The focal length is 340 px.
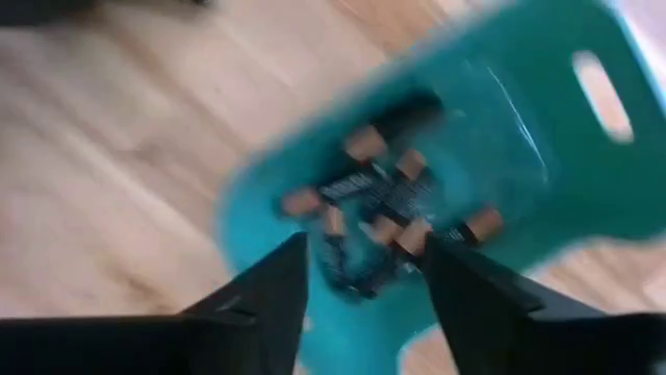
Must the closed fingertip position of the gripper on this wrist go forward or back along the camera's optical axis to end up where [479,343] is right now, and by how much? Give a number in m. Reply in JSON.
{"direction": "back", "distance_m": 0.036}

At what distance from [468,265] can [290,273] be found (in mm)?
41

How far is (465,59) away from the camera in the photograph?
0.17m

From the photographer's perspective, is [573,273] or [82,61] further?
[573,273]

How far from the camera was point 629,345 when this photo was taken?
1.58 inches

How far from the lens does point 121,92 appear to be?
0.563 ft

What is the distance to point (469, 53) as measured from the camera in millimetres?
164

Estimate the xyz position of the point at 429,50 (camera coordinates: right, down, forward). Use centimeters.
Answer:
(4.6, -6.9, 16.8)

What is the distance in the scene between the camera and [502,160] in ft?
0.57

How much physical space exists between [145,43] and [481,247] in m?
0.20

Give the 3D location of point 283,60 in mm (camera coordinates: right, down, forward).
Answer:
(-27, -64, 170)

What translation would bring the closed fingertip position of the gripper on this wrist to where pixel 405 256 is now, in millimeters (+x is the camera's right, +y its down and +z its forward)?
(25, 17, 69)

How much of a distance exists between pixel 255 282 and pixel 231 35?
0.14 metres

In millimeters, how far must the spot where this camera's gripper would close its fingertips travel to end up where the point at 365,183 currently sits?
62

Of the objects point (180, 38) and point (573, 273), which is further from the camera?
point (573, 273)

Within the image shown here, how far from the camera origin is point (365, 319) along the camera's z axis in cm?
18.8

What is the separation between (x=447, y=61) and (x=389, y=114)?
3.8cm

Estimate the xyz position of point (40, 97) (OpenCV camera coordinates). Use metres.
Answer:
(-0.153, -0.047, 0.172)

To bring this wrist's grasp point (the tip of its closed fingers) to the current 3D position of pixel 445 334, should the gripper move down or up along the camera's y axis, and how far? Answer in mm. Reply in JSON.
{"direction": "down", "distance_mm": 20}

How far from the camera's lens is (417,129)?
0.17 metres

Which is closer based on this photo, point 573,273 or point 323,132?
point 323,132

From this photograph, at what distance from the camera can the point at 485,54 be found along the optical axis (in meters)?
0.16

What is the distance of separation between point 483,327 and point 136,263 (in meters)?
0.18

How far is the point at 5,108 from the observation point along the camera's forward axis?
0.17 m

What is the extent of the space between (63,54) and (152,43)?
0.04m
